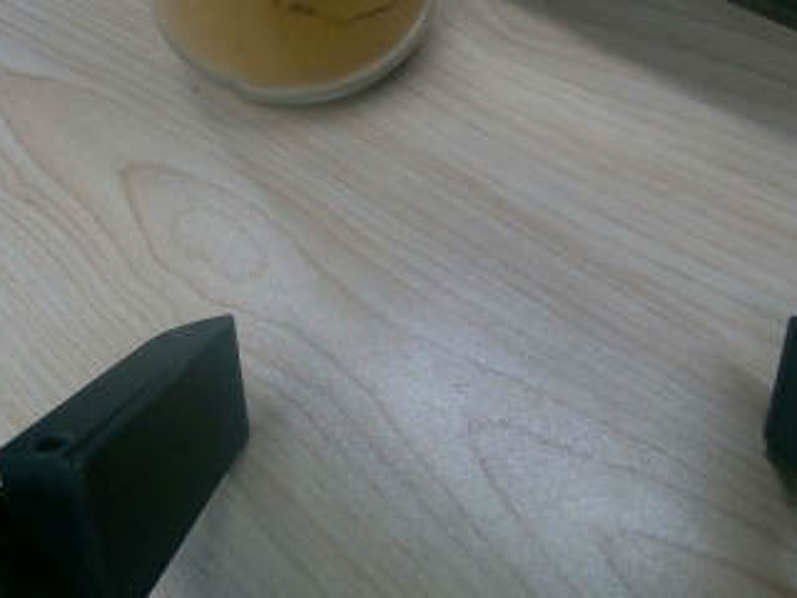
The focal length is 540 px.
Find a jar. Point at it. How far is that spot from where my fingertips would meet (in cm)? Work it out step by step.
Where the fingertips would meet: at (499, 340), depth ≈ 11.2 cm
Jar: at (292, 51), depth ≈ 10.8 cm
Forward = object depth − fingertip depth = 10.8 − 11.2 = -0.4 cm
Right of the fingertips ≈ -4.2 cm
Down from the fingertips ≈ -5.8 cm
Total distance = √(forward² + right² + down²) = √((-0.4)² + (-4.2)² + (-5.8)²) = 7.2 cm
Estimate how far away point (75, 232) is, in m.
0.112
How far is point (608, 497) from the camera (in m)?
0.088
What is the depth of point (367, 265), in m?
0.107
